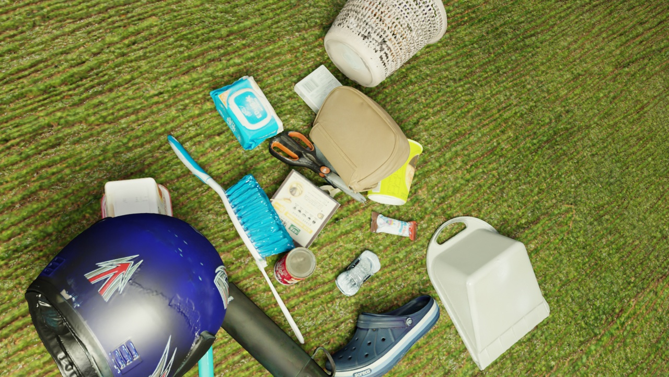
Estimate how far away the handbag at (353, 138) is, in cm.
92.2
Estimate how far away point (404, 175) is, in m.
0.931
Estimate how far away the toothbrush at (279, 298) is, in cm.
89.4
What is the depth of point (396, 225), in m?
0.980
